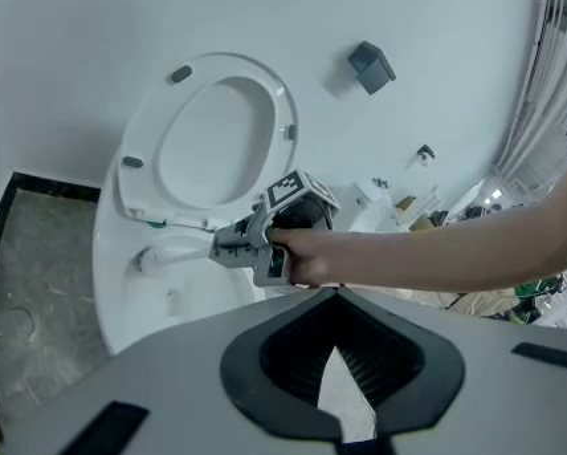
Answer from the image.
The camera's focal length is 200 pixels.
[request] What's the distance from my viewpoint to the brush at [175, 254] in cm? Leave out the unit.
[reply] 55.1
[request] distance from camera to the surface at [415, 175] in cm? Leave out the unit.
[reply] 168.2
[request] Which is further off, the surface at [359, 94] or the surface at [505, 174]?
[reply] surface at [505, 174]
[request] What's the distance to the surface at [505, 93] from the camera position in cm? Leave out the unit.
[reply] 95.3
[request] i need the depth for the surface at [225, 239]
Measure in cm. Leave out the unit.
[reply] 32.0
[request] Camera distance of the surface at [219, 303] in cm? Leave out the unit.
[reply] 59.0
